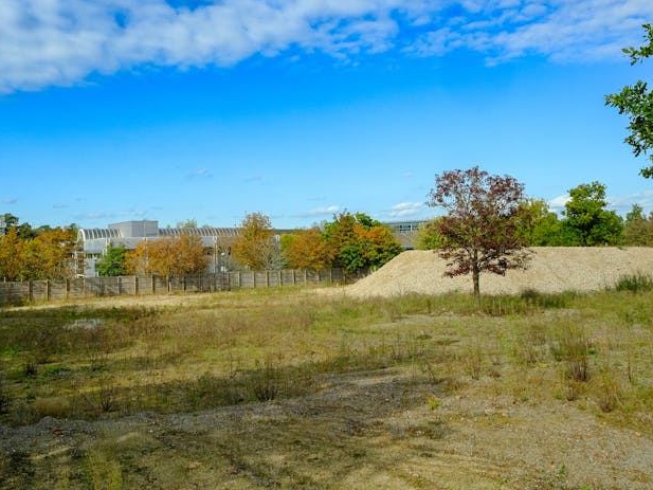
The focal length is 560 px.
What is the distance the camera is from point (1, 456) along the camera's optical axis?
6.42m

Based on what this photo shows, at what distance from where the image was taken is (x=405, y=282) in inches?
1245

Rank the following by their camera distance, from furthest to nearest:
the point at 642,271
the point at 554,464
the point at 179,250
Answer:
the point at 179,250
the point at 642,271
the point at 554,464

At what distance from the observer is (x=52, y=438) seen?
7029 mm

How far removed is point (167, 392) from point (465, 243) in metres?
13.4

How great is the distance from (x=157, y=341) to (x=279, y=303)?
13576 millimetres

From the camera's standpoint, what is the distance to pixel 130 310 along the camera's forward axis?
26.9 meters

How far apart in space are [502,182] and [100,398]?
15101mm

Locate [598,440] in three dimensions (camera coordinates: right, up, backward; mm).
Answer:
(3196, -2301, -6576)

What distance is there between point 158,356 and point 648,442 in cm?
1078

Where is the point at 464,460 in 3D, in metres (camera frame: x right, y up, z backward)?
(1.46, -2.30, -5.95)

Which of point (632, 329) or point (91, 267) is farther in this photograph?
point (91, 267)

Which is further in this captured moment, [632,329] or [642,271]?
[642,271]

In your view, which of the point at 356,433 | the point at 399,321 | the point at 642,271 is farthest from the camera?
the point at 642,271

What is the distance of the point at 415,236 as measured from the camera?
71.6m

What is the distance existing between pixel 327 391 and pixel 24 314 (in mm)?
24777

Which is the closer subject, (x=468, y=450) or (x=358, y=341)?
(x=468, y=450)

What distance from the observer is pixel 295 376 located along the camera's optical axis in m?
10.9

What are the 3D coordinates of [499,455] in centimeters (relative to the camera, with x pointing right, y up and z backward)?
(188, -230, -612)

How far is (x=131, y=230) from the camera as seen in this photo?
74936 mm

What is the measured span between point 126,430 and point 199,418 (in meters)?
1.00

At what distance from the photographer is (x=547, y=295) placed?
928 inches

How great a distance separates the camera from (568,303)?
21.3 metres
